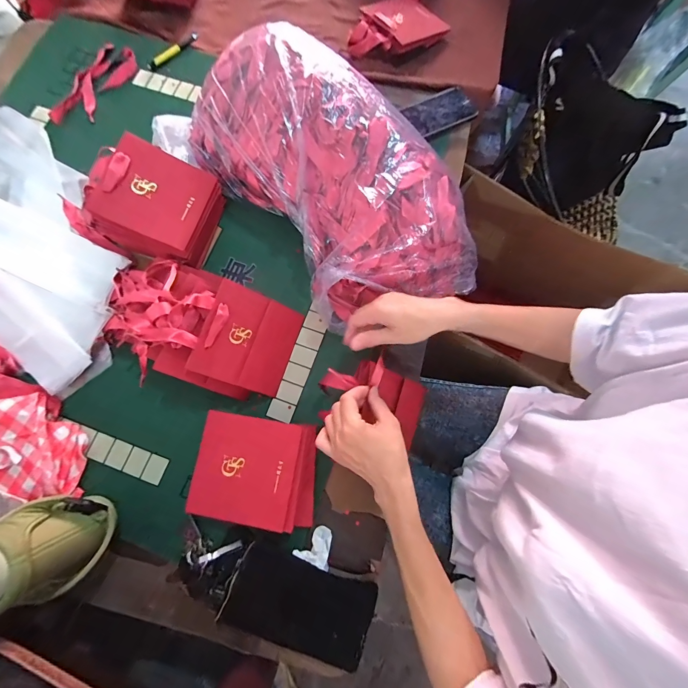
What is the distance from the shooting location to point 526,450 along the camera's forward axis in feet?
1.176

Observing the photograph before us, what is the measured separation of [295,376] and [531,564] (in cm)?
36.6

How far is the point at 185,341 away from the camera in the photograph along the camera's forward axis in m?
0.436

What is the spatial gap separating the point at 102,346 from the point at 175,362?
177mm

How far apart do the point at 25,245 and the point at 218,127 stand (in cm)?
39.1

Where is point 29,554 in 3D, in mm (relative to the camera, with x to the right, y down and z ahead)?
(-328, 220, 335)

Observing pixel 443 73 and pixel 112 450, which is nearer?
pixel 112 450

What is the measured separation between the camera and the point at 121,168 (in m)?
0.475

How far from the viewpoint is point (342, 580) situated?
440 mm

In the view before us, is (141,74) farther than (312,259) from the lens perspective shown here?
Yes

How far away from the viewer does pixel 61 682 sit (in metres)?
0.303

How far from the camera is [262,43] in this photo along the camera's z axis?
18.45 inches

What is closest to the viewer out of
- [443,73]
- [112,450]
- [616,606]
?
[616,606]

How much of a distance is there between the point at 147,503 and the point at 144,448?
0.079 meters

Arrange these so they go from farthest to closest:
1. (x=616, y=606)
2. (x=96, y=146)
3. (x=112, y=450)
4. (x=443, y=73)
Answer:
1. (x=443, y=73)
2. (x=96, y=146)
3. (x=112, y=450)
4. (x=616, y=606)

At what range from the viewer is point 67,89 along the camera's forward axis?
2.080 feet

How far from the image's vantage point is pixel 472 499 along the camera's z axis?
475mm

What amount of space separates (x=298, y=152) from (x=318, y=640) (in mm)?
666

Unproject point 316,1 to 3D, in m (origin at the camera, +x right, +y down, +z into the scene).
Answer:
(-0.060, -0.743, 0.696)

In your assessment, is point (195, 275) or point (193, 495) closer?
point (193, 495)

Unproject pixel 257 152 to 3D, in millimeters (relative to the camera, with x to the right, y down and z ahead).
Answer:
(-130, -288, 482)

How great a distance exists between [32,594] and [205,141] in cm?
63.2

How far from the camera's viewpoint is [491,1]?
2.335ft
